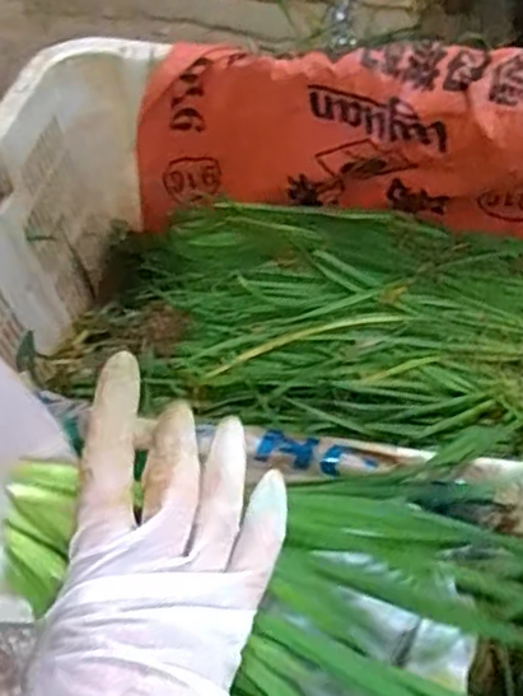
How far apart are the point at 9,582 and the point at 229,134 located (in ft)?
2.262

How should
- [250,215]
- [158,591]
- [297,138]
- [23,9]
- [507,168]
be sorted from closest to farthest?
1. [158,591]
2. [507,168]
3. [297,138]
4. [250,215]
5. [23,9]

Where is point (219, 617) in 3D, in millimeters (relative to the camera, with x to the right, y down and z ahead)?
(-15, 105, 318)

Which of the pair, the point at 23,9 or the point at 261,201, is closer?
the point at 261,201

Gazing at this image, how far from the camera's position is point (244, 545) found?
1.118 ft

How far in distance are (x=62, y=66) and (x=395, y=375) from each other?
521mm

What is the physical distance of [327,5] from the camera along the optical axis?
1557 millimetres

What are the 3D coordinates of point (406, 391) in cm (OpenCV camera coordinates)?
(16.3, 4.7, 85.6)

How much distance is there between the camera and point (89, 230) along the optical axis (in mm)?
1027

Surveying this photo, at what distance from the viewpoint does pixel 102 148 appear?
97.0 cm

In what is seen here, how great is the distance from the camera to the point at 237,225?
1020 millimetres

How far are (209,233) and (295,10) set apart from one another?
2.590ft

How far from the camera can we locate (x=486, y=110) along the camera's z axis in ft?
2.580

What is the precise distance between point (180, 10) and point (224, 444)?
1.487 meters

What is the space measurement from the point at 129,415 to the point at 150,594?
7.0cm

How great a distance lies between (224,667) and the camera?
0.315 meters

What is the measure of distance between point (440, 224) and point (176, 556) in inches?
29.08

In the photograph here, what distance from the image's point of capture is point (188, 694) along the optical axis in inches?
11.92

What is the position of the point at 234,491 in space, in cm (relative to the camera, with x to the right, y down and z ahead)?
(-1.1, 6.2, 34.6)

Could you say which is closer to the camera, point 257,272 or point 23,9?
point 257,272

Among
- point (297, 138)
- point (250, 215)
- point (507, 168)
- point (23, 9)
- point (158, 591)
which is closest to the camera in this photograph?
point (158, 591)

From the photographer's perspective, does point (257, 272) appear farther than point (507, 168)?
Yes

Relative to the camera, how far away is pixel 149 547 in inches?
12.62
